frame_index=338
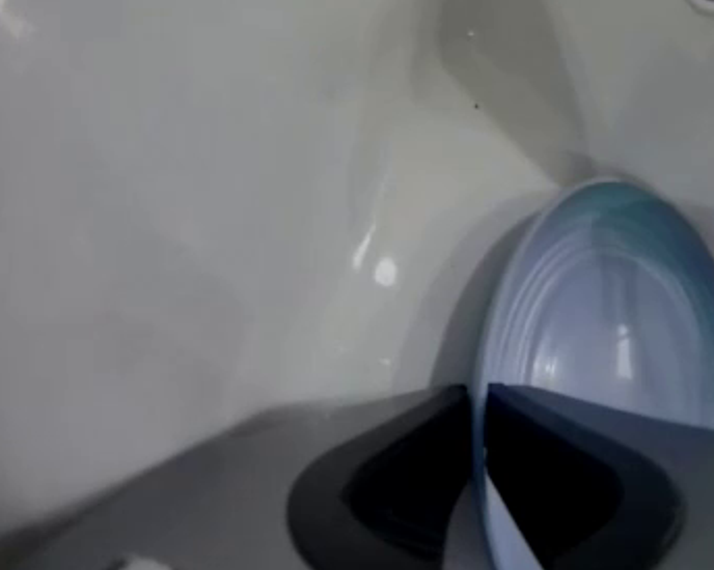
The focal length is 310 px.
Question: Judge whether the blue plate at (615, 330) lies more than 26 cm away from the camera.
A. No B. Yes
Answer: A.

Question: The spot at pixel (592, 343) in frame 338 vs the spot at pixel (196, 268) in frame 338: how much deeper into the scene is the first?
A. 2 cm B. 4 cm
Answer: B.

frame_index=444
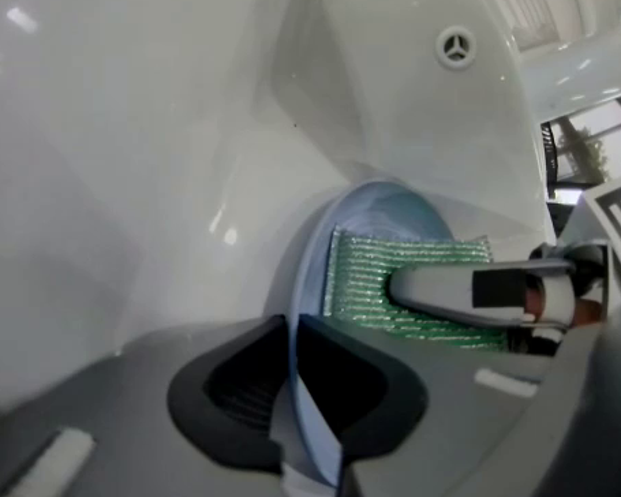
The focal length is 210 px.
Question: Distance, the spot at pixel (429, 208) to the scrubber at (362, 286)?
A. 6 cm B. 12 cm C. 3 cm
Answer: B.

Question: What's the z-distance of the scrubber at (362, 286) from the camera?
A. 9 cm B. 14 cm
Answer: B.

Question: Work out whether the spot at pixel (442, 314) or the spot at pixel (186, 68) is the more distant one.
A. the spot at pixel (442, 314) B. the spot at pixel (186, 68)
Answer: A.

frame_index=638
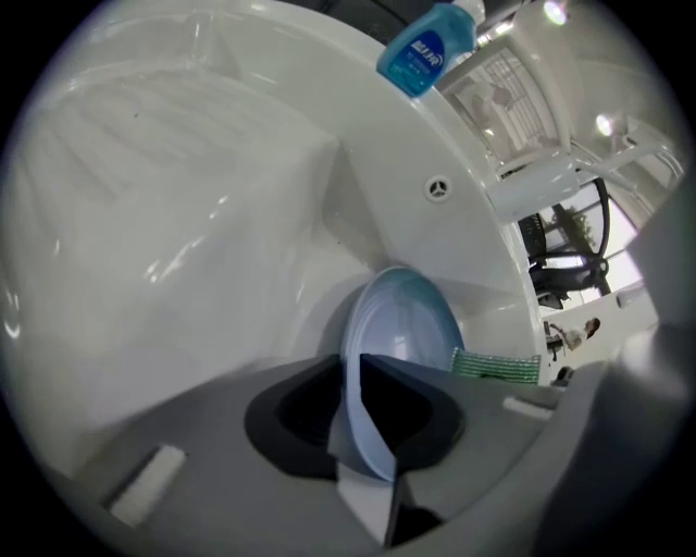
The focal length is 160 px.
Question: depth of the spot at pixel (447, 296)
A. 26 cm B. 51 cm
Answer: A.

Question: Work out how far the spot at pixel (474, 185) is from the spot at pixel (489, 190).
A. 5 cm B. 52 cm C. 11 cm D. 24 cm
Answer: A.

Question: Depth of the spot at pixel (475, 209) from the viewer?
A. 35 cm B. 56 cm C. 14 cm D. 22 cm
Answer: C.

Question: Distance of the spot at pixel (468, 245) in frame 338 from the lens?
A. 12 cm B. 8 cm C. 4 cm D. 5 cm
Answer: A.

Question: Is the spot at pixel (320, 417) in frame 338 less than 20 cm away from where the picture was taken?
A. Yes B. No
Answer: A.

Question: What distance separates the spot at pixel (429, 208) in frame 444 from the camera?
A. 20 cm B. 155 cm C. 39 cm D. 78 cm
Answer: A.

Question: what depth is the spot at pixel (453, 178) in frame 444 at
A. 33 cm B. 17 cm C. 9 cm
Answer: B.

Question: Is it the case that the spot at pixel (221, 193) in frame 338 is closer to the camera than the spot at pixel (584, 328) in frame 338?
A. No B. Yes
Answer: B.

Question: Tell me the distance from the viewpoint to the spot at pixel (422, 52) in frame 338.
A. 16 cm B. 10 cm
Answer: B.

